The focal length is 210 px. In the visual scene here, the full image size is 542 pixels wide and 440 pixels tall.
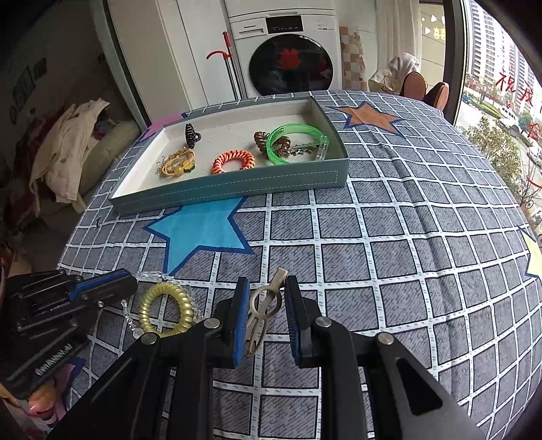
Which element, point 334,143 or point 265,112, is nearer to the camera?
point 334,143

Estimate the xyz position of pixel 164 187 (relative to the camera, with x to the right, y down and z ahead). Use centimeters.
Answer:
(-10.6, -4.7, 19.9)

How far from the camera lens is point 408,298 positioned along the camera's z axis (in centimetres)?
12.4

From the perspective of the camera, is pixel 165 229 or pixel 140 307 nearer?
pixel 140 307

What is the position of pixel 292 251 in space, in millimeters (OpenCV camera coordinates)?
(22, 17, 169)

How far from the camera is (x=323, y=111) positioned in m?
0.25

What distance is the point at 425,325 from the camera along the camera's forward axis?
108 mm

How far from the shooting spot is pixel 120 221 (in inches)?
9.27

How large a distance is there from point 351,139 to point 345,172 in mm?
111

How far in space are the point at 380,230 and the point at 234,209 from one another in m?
0.14

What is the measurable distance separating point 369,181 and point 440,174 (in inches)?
4.79

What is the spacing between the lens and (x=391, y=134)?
260 mm

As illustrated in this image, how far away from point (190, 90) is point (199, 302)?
44.81 inches

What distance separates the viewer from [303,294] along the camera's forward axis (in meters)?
0.15

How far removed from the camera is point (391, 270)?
0.14 meters

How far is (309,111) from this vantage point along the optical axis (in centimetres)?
31.7

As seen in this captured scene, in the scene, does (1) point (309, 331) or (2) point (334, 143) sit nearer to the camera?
(1) point (309, 331)
